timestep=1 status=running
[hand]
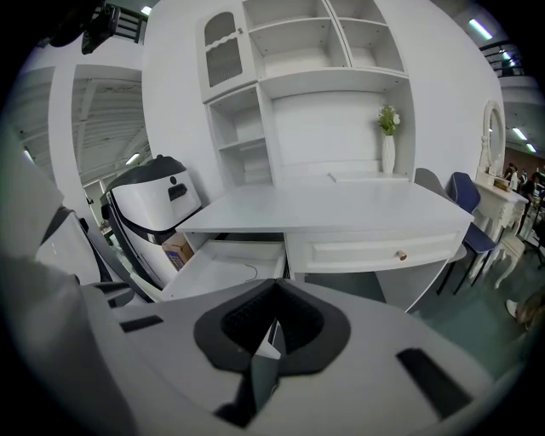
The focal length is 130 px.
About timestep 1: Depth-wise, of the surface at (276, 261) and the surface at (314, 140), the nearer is the surface at (276, 261).
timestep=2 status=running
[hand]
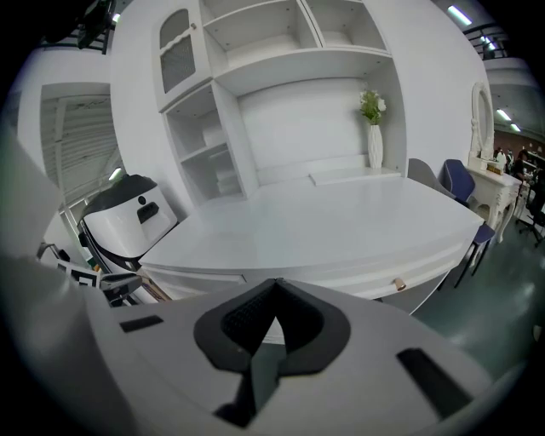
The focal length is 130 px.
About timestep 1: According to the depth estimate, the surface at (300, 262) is 0.329 m from the camera.
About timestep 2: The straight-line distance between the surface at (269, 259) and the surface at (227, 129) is 0.472 m.
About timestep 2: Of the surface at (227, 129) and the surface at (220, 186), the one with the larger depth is the surface at (220, 186).
